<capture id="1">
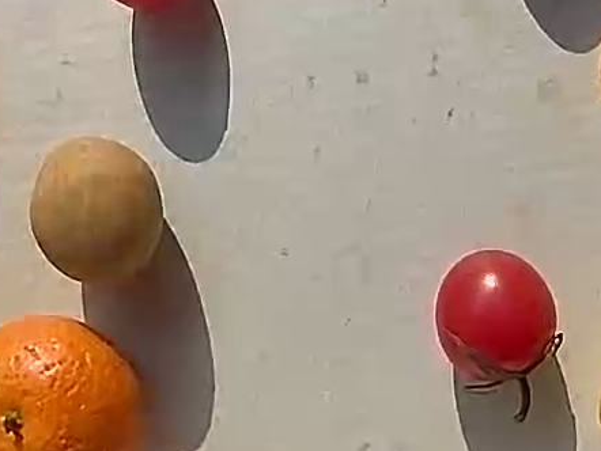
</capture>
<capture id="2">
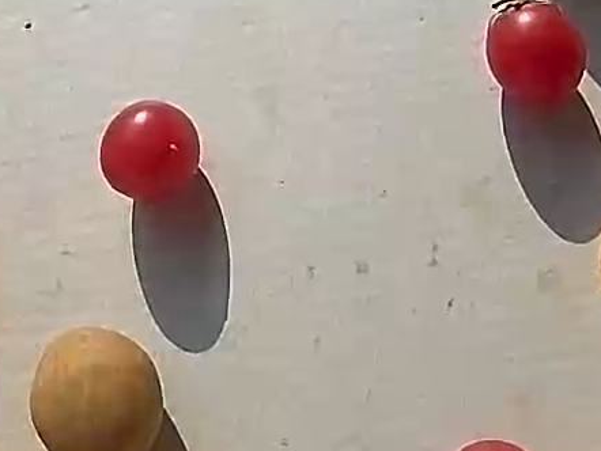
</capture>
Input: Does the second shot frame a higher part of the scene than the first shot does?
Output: yes
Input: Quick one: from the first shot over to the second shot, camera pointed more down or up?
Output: up
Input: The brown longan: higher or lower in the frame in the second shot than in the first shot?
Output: lower
